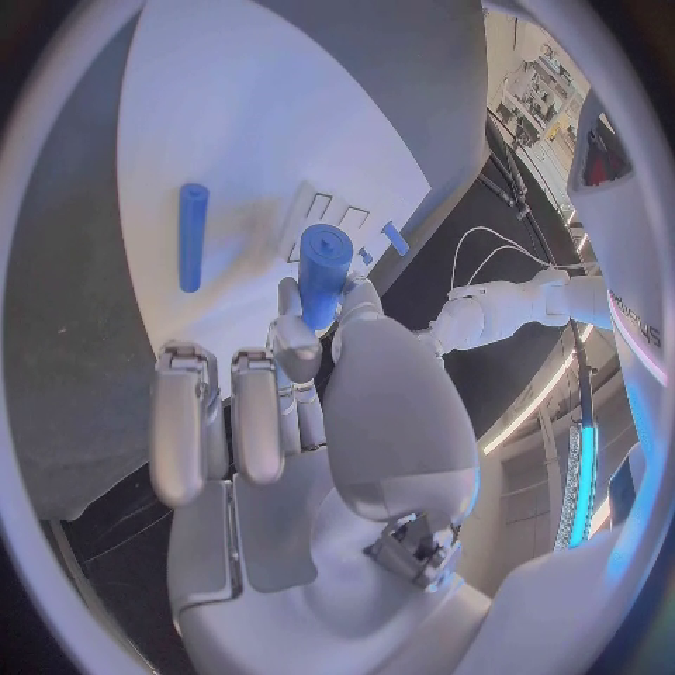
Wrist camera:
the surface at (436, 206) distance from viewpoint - 38.5 cm
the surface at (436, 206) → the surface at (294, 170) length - 43.3 cm
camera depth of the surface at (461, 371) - 89.6 cm
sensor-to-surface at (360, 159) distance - 13.3 cm
